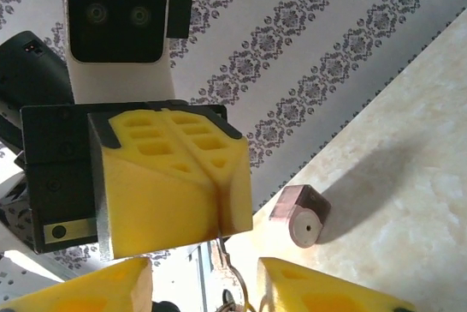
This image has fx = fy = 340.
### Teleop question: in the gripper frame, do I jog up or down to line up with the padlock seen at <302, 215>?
The gripper should go down.

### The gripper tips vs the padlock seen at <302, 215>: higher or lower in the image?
The gripper tips are lower in the image.

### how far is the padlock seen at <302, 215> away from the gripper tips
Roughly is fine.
The padlock seen at <302, 215> is 0.41m away.

